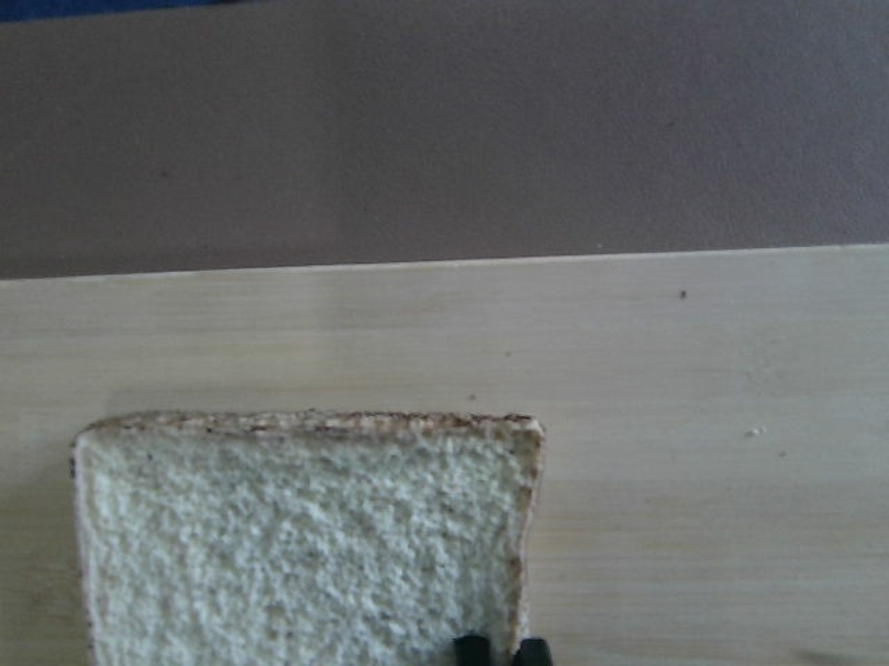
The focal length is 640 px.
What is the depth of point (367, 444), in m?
0.15
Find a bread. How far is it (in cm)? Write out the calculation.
Position in the image: (292, 543)
Endpoints: (78, 537), (522, 537)
Apparent span = 522 - 78 = 444 px
Physical span: about 10.7 cm
Distance from the camera = focal length * physical span / apparent span = 640 * 10.7 / 444 = 15.4 cm
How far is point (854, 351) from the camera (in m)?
0.15
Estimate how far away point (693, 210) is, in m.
0.17
